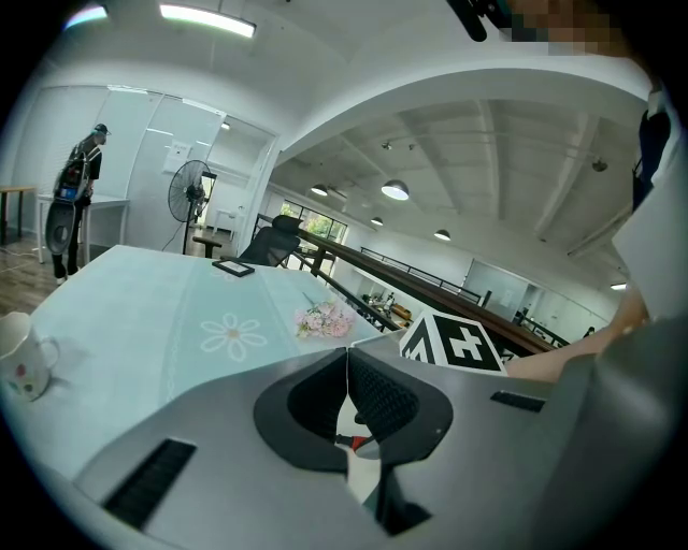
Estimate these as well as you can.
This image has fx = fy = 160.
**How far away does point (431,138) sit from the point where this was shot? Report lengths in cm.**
About 242.9 centimeters.

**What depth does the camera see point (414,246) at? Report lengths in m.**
About 6.104 meters.

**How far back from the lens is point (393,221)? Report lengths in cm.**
About 619.7 centimeters.

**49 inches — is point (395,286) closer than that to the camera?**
Yes.

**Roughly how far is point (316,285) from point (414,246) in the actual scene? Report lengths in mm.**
About 6111 millimeters.

